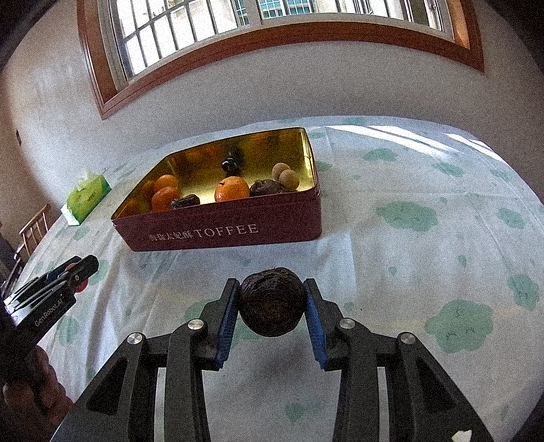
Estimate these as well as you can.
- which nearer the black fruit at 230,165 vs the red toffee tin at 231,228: The red toffee tin.
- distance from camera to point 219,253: 19.4 centimetres.
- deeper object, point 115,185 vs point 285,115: Point 285,115.
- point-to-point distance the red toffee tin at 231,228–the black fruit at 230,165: 15.6 centimetres.
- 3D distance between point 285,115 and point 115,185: 53.6 centimetres.
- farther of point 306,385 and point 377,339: Point 306,385.
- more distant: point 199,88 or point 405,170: Point 199,88.
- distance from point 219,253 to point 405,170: 26.2 centimetres.
